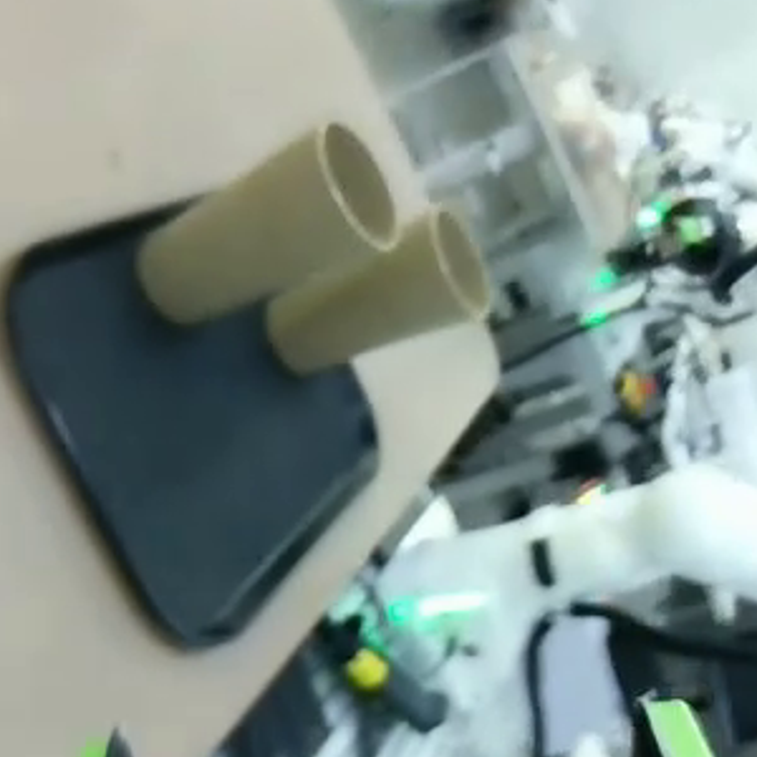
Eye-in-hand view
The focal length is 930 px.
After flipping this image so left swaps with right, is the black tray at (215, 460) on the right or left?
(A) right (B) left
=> A
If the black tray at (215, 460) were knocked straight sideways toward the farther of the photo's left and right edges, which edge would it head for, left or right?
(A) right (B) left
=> A
